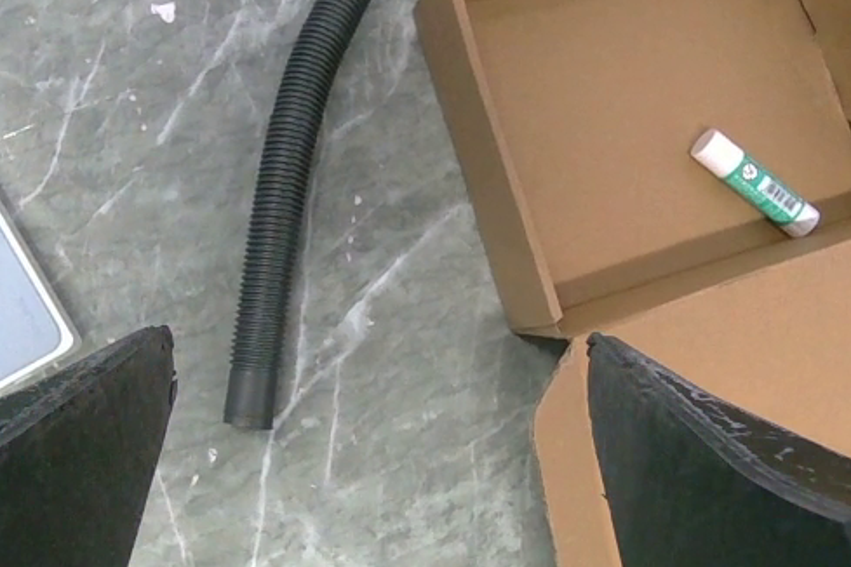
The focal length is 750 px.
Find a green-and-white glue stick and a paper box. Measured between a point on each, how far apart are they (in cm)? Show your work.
Green-and-white glue stick: pixel (721, 157), depth ≈ 41.8 cm
Paper box: pixel (634, 28), depth ≈ 43.7 cm
Offset in the image plane ≈ 8.9 cm
Depth offset = 43.7 − 41.8 = 1.9 cm
Distance = √(offset in the image plane² + depth offset²) = √(8.9² + 1.9²) = 9.1 cm
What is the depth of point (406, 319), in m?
0.385
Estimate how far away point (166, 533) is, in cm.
34.4
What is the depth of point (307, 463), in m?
0.363
